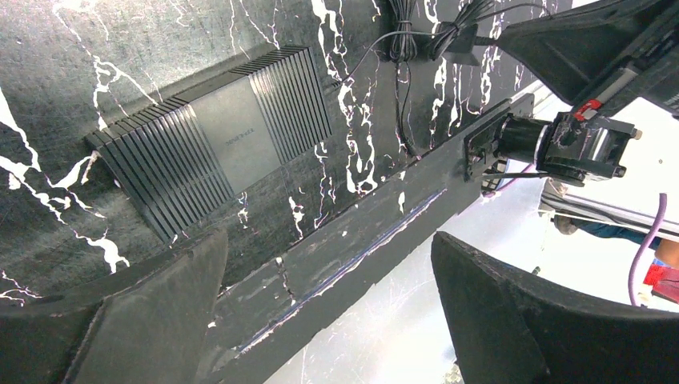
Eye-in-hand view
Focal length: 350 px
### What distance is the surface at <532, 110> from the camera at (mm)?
565

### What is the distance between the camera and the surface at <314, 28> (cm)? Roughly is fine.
25

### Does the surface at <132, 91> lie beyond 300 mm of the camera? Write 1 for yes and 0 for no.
0

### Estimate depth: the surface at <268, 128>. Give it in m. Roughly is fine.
0.22

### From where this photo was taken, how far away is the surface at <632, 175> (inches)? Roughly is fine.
26

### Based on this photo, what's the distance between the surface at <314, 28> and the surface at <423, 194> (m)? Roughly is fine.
0.25

